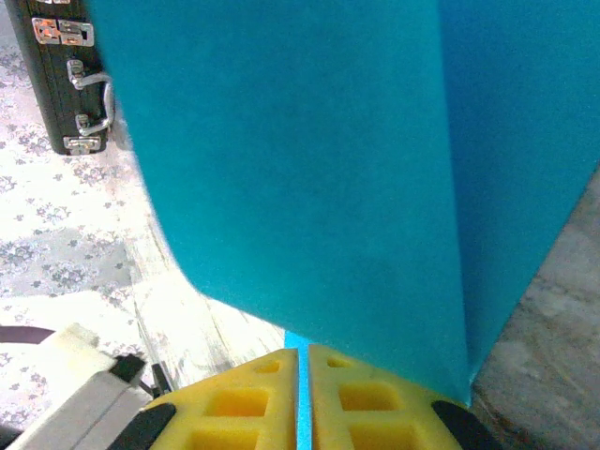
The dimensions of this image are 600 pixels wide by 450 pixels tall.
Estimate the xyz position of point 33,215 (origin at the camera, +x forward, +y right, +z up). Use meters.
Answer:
(0.597, -0.442, 0.017)

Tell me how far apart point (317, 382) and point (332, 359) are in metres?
0.01

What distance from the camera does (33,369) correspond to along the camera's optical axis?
2.021 feet

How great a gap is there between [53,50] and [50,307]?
482 mm

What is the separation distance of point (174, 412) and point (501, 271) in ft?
0.18

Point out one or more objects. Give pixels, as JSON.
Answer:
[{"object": "plane", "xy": [282, 169]}]

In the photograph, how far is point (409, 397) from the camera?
0.212ft

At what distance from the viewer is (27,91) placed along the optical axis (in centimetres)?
57.3

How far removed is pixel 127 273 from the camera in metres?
0.69

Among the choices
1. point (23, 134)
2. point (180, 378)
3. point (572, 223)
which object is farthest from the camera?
point (23, 134)

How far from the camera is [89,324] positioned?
2.171ft

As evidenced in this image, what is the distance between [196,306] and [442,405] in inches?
7.85

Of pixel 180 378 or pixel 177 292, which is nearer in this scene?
pixel 177 292

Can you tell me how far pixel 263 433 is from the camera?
5.7cm

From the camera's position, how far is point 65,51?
313 mm

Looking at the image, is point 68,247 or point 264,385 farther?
point 68,247

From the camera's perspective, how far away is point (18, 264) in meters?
0.59

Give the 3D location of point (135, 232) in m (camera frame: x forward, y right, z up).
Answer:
(0.460, -0.209, -0.010)
